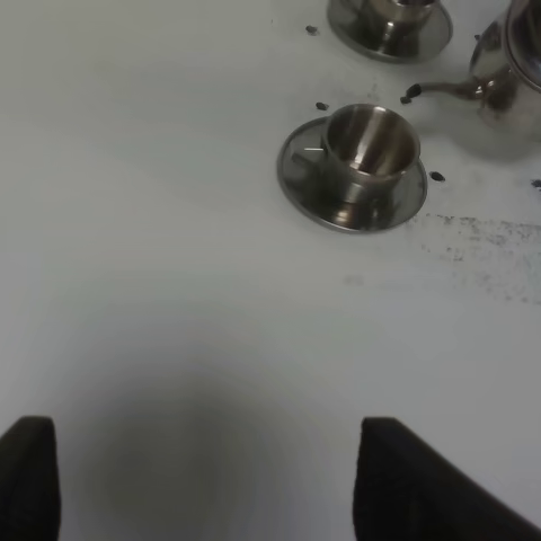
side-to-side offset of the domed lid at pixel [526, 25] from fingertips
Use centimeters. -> Should be 17.5 cm to the right.
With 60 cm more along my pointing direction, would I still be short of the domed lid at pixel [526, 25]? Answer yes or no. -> No.
